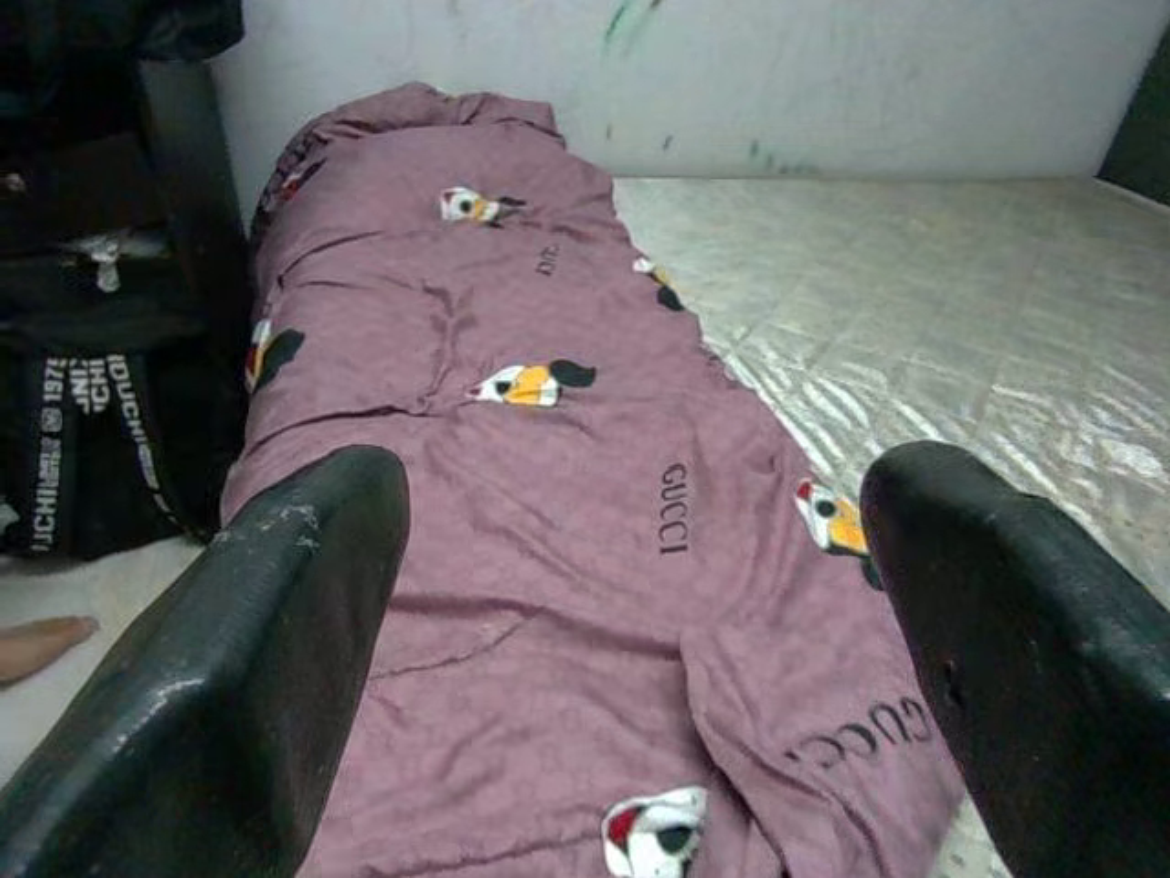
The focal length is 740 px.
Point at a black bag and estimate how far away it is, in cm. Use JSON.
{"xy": [119, 401], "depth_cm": 97.2}
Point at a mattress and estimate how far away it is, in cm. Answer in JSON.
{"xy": [989, 319], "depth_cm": 103.7}
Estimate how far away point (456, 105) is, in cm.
126.0
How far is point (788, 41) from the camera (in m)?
1.388
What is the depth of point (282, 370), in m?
0.771
